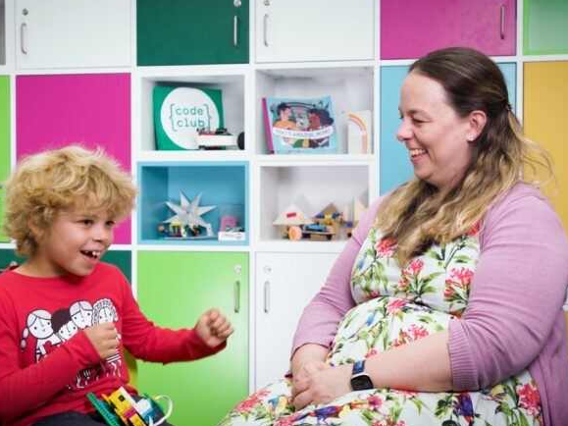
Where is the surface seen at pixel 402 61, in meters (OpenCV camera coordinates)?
(0.44, -0.56, 2.81)

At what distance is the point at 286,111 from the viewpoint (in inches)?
119

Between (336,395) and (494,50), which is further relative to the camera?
(494,50)

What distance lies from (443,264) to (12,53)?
2.20 metres

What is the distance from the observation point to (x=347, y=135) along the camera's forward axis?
3127 mm

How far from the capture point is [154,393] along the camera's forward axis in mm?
2974

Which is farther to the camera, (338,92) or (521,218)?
(338,92)

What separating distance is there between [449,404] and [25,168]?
3.30 feet

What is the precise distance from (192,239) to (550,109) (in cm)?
145

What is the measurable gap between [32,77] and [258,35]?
0.95 metres

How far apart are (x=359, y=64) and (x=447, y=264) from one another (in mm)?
1439

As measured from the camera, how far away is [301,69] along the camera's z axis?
2909 millimetres

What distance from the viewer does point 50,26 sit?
3.02 meters

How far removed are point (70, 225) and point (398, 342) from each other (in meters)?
0.73

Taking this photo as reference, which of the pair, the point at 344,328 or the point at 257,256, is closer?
the point at 344,328

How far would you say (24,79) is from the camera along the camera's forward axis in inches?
120

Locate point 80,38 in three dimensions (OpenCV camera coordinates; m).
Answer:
(-0.82, -0.70, 3.00)

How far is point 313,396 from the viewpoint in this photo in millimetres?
1501

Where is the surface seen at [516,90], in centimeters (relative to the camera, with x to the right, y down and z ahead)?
(84, -44, 275)

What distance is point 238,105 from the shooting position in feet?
10.8

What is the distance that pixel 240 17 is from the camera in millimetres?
2894
